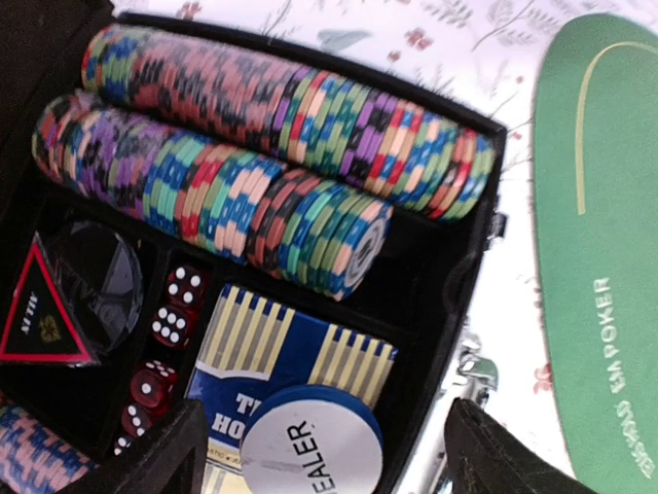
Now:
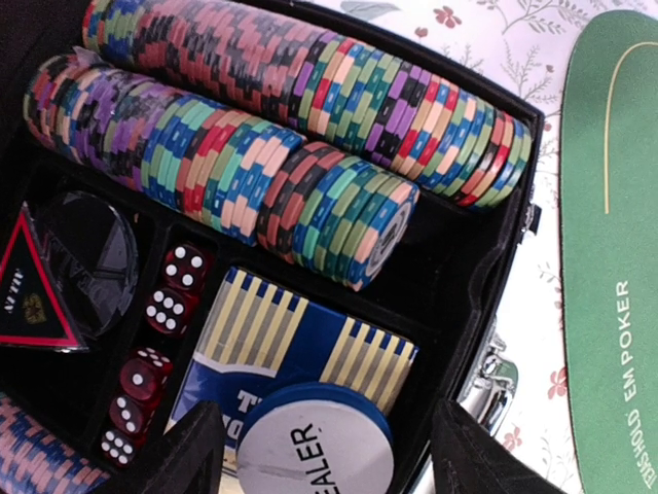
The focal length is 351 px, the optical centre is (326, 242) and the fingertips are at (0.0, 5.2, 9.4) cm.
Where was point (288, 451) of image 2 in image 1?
[286, 446]
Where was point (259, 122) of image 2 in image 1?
[244, 156]
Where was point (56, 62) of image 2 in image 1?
[59, 104]
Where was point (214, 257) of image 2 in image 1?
[210, 276]
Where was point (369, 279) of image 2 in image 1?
[350, 289]
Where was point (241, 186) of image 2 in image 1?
[230, 213]
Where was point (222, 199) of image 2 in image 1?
[214, 225]
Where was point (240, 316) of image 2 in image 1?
[235, 327]
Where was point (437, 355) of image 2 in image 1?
[416, 356]
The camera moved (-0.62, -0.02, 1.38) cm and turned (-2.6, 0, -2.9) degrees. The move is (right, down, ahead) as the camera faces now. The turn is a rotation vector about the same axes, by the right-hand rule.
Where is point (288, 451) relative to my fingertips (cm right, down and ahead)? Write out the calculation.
Same point in image 1: (286, 446)
Lens distortion: large, but it mostly cancels out here
With the camera's turn undone = (286, 446) rotated by (2.6, 0, 2.9) degrees = (277, 423)
Disparity in y = 423 − 451 = -28 px
Pixels from centre = 423 − 242 = 181 px
Depth = (focal length × move down − pixels from centre × move ahead) ÷ disparity = (351 × (-0.02) − 181 × 1.38) ÷ (-28) = (-7.02 − 249.78) ÷ (-28) = -256.8 ÷ (-28) = 9.2 cm
Right of the camera ≈ -1.1 cm
Down from the camera ≈ 6.2 cm
Offset = (right, down, depth) − fingertips = (-1.1, 6.2, 9.2) − (0.0, 5.2, 9.4) = (-1.1, 1.0, -0.2) cm
Is that point where the fingertips would close? yes
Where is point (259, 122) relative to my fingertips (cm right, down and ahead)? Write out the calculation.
Same point in image 1: (244, 156)
Lens distortion: small
With the camera's turn undone = (244, 156) rotated by (2.6, 0, 2.9) degrees = (248, 135)
Disparity in y = 135 − 122 = 13 px
Pixels from centre = 135 − 242 = -107 px
Depth = (focal length × move down − pixels from centre × move ahead) ÷ disparity = (351 × (-0.02) − (-107) × 1.38) ÷ 13 = (-7.02 − (-147.66)) ÷ 13 = 140.64 ÷ 13 = 10.8 cm
Right of the camera ≈ -2.2 cm
Down from the camera ≈ -3.9 cm
Offset = (right, down, depth) − fingertips = (-2.2, -3.9, 10.8) − (0.0, 5.2, 9.4) = (-2.2, -9.1, 1.4) cm
Is that point where the fingertips would close? no
